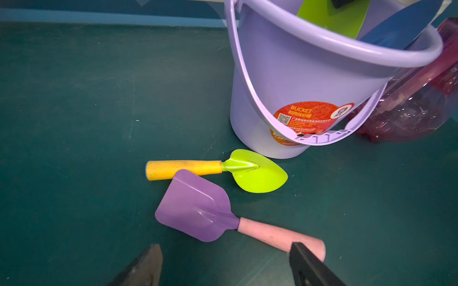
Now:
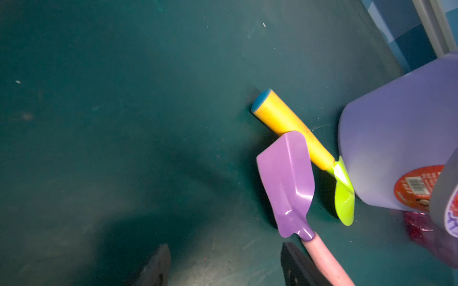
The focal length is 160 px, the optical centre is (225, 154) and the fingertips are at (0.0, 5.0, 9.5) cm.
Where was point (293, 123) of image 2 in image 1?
[173, 167]
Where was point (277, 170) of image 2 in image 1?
[184, 201]
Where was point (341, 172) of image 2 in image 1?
[237, 161]
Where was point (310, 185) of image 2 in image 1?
[218, 189]
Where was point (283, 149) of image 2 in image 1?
[179, 185]
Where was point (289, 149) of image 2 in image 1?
[183, 182]
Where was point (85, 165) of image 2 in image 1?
out of view
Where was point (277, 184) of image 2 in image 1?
[191, 209]
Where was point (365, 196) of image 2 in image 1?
[281, 156]
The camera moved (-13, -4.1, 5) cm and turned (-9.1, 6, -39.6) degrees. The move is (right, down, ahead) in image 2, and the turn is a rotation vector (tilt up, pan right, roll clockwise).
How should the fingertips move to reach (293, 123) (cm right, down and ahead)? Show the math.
Same point in image 1: (173, 167)
Lens distortion: small
With the camera's turn undone = (173, 167) rotated by (9.1, -6, 39.6) degrees = (167, 99)
Disparity in x = 167 - 293 = -126 px
Pixels from centre = 167 - 225 = -58 px
Depth = (focal length × move right - pixels from centre × move ahead) / disparity = (160 × (-13) - (-58) × 5) / (-126) = (-2080 - (-290)) / (-126) = -1790 / (-126) = 14.2 cm
Right of the camera ≈ 6.0 cm
Down from the camera ≈ -2.6 cm
From the fingertips = (right, down, depth) - fingertips = (6.0, -2.6, 14.2) - (0.0, 5.0, 9.5) = (6.0, -7.6, 4.7) cm
Between the fingers? no
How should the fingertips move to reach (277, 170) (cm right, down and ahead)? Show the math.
Same point in image 1: (184, 201)
Lens distortion: small
With the camera's turn undone = (184, 201) rotated by (9.1, -6, 39.6) degrees = (155, 135)
Disparity in x = 155 - 277 = -122 px
Pixels from centre = 155 - 225 = -70 px
Depth = (focal length × move right - pixels from centre × move ahead) / disparity = (160 × (-13) - (-70) × 5) / (-122) = (-2080 - (-350)) / (-122) = -1730 / (-122) = 14.2 cm
Right of the camera = (x - centre x) × depth / focal length = (277 - 225) × 14.2 / 160 = 4.6 cm
Down from the camera = (y - centre y) × depth / focal length = (170 - 154) × 14.2 / 160 = 1.4 cm
From the fingertips = (right, down, depth) - fingertips = (4.6, 1.4, 14.2) - (0.0, 5.0, 9.5) = (4.6, -3.6, 4.7) cm
Between the fingers? no
